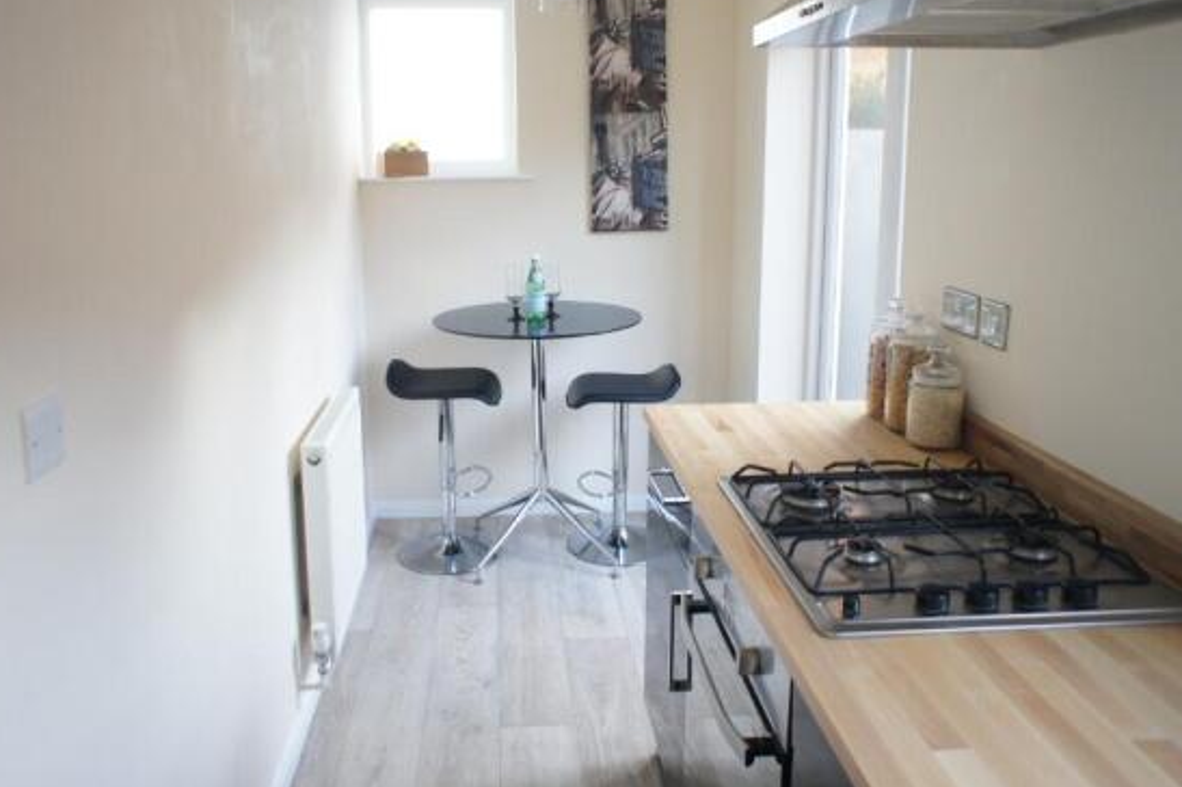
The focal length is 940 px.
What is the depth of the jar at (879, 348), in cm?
207.3
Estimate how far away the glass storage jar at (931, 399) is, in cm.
188.4
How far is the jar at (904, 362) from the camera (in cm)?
197.6
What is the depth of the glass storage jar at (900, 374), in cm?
197.6
